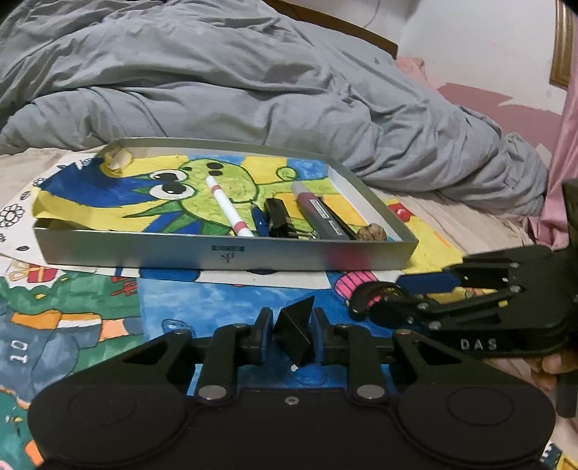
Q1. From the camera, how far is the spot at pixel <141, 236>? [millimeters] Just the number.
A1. 168

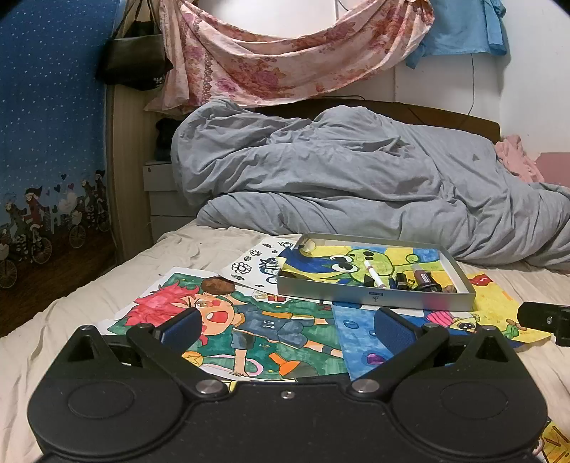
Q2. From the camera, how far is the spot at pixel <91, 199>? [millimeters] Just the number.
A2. 852

